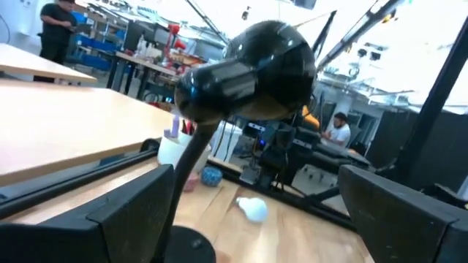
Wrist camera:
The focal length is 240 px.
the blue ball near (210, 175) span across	6.5 centimeters
